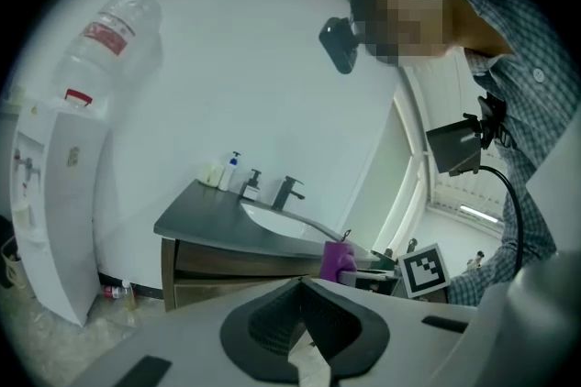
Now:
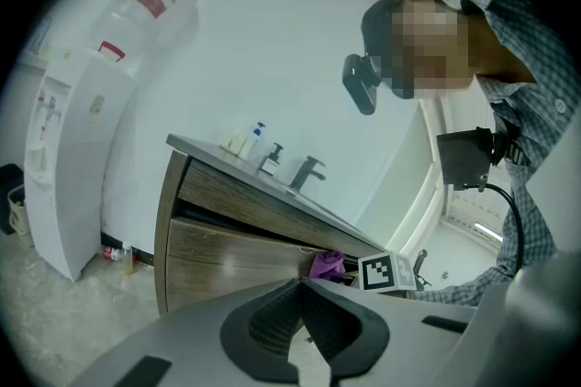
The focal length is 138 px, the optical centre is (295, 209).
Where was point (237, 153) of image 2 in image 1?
[216, 185]
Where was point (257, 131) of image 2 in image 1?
[233, 161]
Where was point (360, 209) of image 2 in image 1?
[344, 213]
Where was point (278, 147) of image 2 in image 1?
[256, 172]
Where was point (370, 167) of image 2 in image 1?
[349, 173]
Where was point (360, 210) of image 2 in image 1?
[344, 214]
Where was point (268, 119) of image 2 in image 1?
[243, 146]
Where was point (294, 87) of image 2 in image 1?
[264, 109]
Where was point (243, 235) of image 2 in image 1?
[235, 283]
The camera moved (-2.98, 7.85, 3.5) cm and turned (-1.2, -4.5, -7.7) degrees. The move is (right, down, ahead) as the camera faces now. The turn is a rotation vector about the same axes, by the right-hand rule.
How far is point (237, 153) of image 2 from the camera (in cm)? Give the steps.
In image 1: (216, 185)
Lens distortion: too large to triangulate
Estimated depth ≈ 52.3 cm
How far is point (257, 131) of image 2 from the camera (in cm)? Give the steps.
In image 1: (233, 161)
Lens distortion: too large to triangulate
Estimated depth ≈ 54.4 cm
